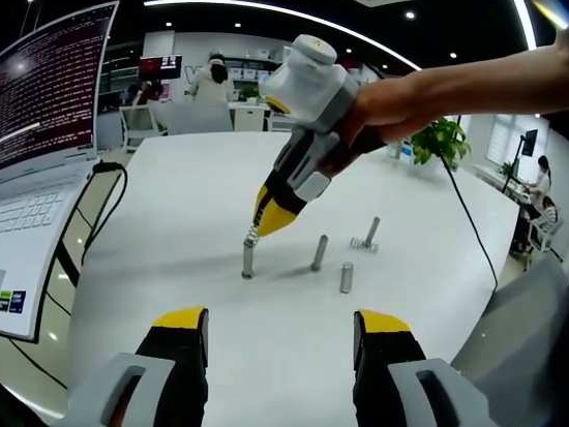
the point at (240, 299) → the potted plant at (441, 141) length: 922 mm
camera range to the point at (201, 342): 74 mm
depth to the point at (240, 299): 252 mm
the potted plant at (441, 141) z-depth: 696 mm
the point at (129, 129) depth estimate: 1876 mm
